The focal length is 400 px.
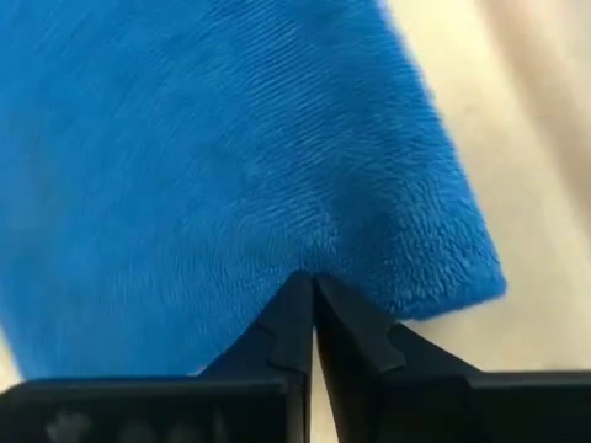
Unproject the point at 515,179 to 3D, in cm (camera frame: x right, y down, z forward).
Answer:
(5.9, -1.1, 10.9)

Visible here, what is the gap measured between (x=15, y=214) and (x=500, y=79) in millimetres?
147

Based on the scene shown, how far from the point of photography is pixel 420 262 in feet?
0.344

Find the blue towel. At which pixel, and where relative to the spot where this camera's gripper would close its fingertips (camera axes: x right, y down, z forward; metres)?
(320, 251), offset (0.000, -0.011, -0.001)

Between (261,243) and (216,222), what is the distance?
1.4 centimetres

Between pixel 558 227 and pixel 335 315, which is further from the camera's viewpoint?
pixel 558 227

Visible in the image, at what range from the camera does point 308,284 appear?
0.313ft

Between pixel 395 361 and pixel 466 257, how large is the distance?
51 mm

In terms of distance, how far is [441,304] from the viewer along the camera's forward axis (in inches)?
4.09

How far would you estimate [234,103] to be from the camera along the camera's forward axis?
0.115 meters

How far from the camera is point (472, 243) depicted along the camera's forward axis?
104 millimetres

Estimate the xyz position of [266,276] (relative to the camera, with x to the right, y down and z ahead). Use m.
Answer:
(-0.008, 0.015, 0.110)

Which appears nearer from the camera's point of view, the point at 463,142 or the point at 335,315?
the point at 335,315

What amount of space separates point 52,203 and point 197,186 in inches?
1.80

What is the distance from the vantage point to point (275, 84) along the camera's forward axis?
0.372 feet

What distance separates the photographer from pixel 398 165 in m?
0.107

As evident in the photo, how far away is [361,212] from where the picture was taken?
0.354 feet
